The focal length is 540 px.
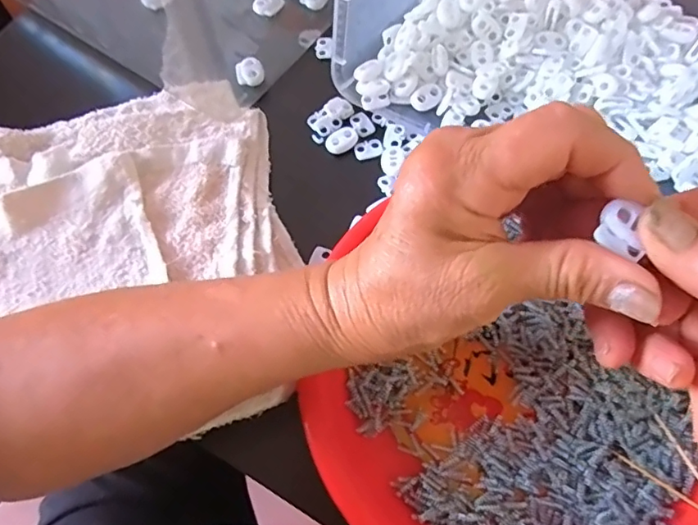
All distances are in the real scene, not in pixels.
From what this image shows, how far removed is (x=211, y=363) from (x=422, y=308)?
0.300 ft

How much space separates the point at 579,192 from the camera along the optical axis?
0.209 m

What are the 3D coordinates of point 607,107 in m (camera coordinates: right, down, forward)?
(0.164, -0.099, 0.345)

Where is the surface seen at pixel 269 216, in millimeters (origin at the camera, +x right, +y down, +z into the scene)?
(-48, -28, 329)

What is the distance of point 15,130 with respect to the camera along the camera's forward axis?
343mm

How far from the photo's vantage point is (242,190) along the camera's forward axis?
332 mm

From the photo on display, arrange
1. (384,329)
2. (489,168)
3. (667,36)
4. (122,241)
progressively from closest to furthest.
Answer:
(489,168), (384,329), (122,241), (667,36)

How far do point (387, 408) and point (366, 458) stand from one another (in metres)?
0.028

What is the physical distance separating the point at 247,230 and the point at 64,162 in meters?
0.121

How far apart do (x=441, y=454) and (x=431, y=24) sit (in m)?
0.271

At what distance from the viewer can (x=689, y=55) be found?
341 mm

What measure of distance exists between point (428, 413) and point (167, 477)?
0.312m

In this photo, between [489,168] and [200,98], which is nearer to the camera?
[489,168]

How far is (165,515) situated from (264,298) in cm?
36.1

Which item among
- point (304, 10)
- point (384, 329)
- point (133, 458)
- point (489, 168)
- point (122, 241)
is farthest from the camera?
point (304, 10)

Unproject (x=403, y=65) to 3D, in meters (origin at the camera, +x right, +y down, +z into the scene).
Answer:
(0.035, -0.128, 0.351)

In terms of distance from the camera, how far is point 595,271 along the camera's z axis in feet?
0.609

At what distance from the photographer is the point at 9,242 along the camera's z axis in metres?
0.312

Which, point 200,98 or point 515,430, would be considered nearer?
point 515,430

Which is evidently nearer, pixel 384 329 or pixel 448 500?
pixel 384 329

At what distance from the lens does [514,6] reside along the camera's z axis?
0.361 metres

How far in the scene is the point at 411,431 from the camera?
0.283m

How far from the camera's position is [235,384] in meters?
0.237
